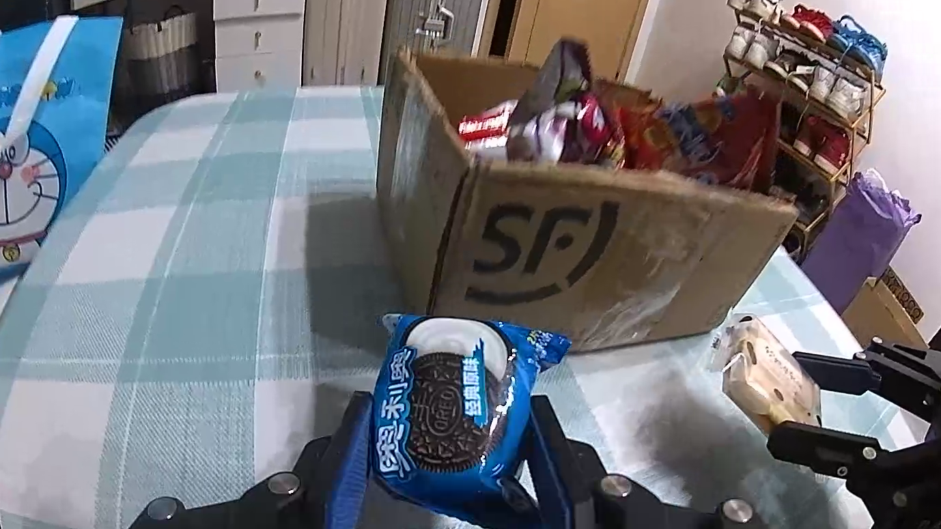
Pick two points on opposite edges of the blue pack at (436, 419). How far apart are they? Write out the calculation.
Real size ≈ 3.7 cm
Edges: (374, 410), (523, 432)
Size in pixels = √((523 - 374)² + (432 - 410)²) = 151 px
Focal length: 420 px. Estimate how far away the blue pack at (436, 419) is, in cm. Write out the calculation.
Depth = focal length · real size / size in pixels = 420 · 3.7 / 151 = 10.3 cm
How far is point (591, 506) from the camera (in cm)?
6.8
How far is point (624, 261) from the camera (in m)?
0.184
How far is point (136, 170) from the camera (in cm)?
31.3
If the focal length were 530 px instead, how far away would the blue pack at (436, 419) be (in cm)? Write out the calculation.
Depth = focal length · real size / size in pixels = 530 · 3.7 / 151 = 13.0 cm
